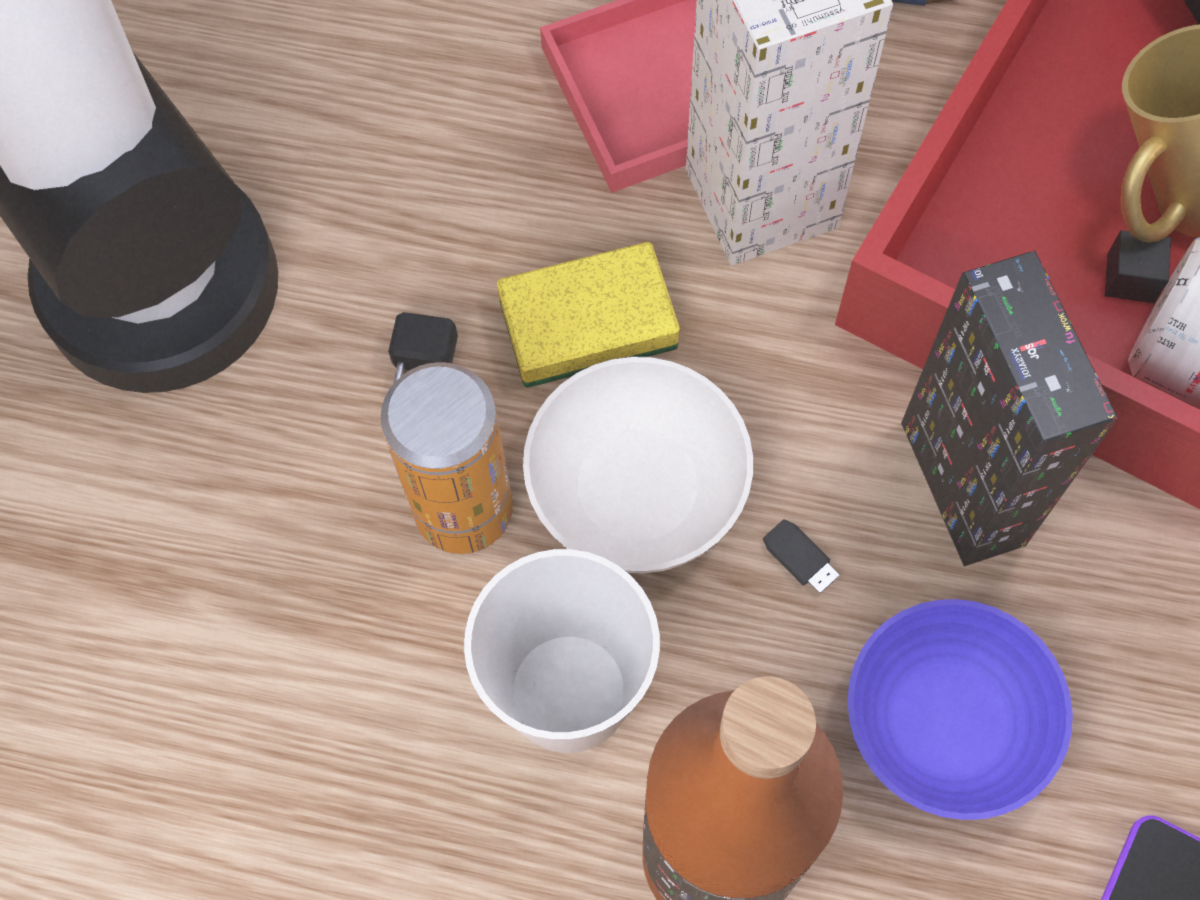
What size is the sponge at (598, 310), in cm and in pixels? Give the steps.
True size ≈ 8.9 cm
Edge pixels: (509, 334), (667, 293)
Apparent size = √((667 - 509)² + (334 - 293)²) = 163 px
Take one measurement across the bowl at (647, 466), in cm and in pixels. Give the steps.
True size ≈ 11.8 cm
Edge pixels: (533, 421), (744, 504)
Apparent size = √((744 - 533)² + (504 - 421)²) = 227 px
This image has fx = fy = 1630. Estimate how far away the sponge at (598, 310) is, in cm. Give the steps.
Distance from the camera = focal length × true size / apparent size = 1630 × 8.9 / 163 = 89.0 cm
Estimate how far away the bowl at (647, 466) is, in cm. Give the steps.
Distance from the camera = focal length × true size / apparent size = 1630 × 11.8 / 227 = 84.7 cm
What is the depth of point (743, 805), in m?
0.58
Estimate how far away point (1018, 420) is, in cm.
71.5
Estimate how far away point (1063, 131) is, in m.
0.95
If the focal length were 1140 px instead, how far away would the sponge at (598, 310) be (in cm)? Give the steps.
Distance from the camera = focal length × true size / apparent size = 1140 × 8.9 / 163 = 62.2 cm
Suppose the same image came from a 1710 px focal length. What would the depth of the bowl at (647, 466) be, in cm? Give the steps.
Distance from the camera = focal length × true size / apparent size = 1710 × 11.8 / 227 = 88.9 cm
